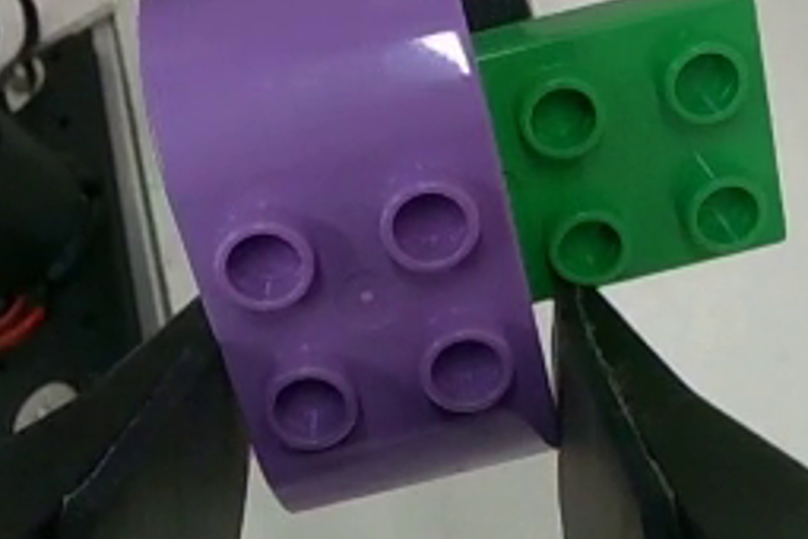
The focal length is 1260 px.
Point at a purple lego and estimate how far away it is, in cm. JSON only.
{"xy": [321, 125], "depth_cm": 12.1}
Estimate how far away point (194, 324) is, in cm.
13.0
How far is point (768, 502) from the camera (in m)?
0.083
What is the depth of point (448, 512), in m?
0.375
